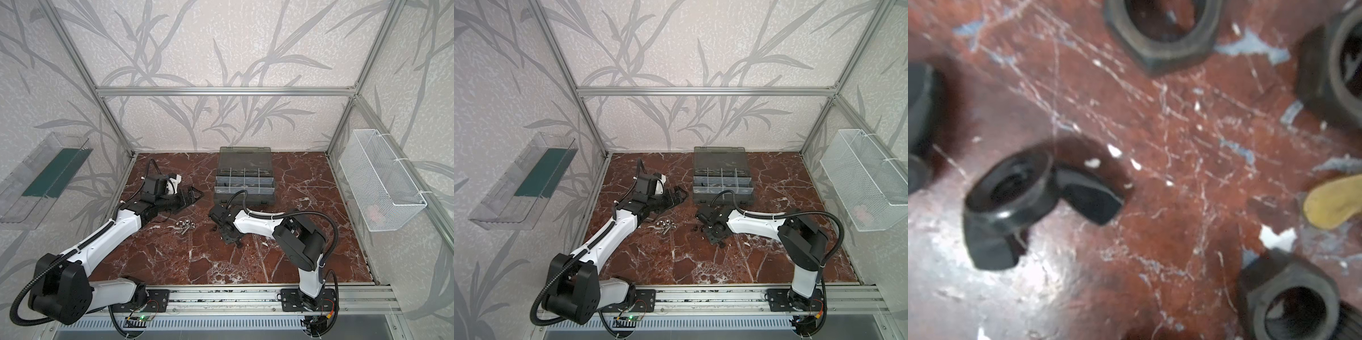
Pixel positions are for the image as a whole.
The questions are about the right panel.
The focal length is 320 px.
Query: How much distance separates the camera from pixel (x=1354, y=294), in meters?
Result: 0.084 meters.
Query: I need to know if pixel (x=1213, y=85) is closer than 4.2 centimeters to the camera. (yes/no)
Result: No.
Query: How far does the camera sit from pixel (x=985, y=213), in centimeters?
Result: 6.9 centimeters.
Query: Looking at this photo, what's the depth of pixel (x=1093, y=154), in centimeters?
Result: 8.4 centimeters.
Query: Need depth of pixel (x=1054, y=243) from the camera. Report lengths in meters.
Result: 0.087 meters.
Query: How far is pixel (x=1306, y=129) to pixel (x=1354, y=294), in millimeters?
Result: 49 millimeters.
